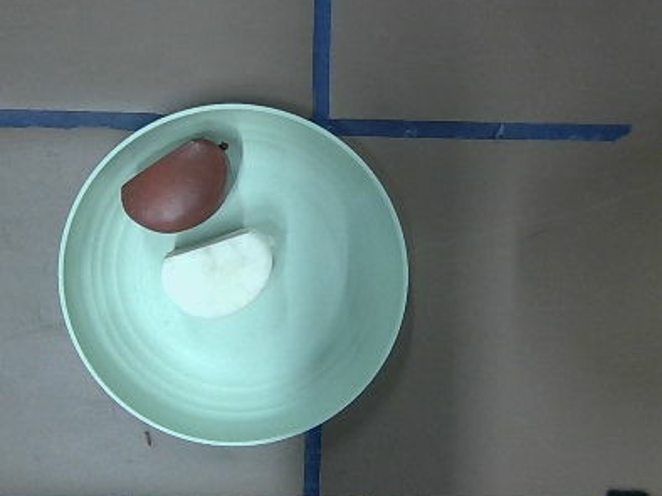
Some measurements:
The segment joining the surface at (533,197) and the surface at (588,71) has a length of 8 cm.
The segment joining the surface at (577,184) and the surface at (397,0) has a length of 15 cm.
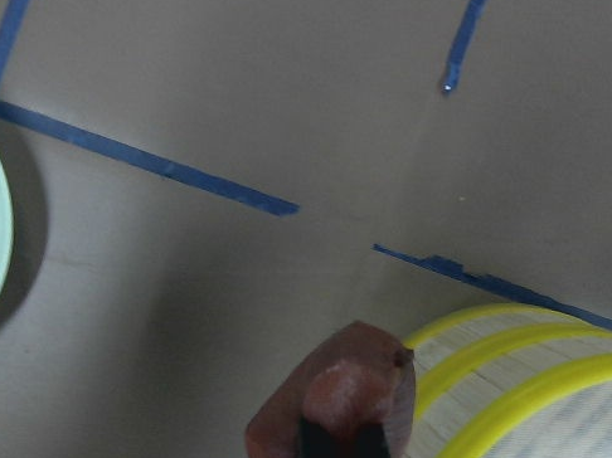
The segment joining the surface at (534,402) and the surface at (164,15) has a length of 28 cm.
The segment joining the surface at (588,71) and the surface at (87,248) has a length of 33 cm.
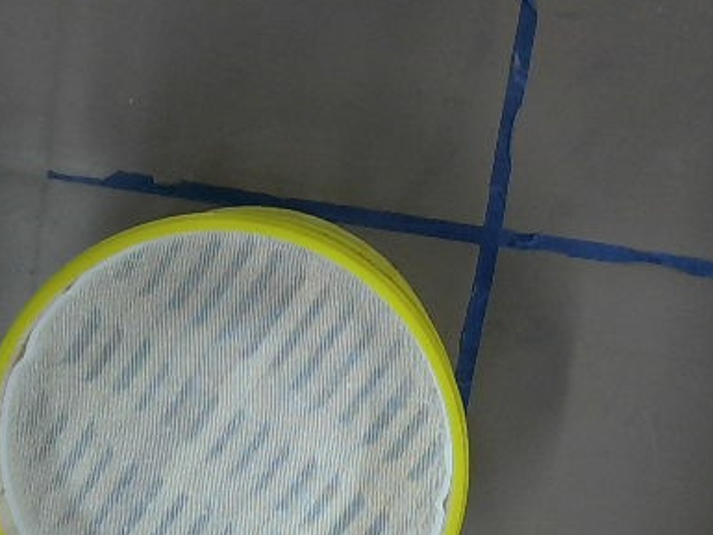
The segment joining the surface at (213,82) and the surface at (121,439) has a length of 20 cm.
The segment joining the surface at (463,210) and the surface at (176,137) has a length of 16 cm.
